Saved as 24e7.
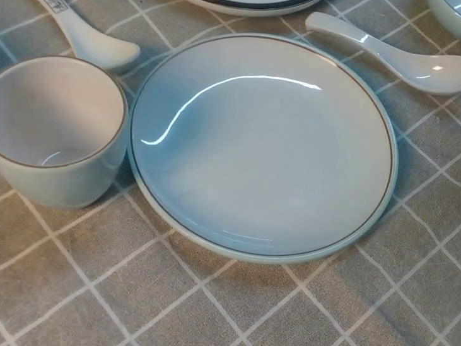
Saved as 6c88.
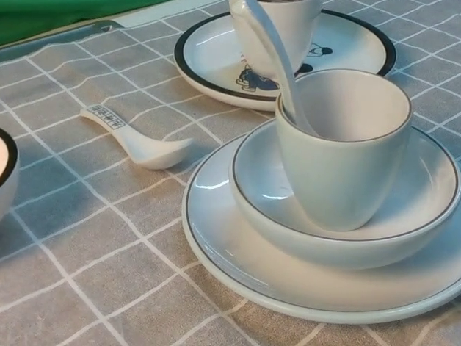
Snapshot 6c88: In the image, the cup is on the right.
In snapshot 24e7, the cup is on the left.
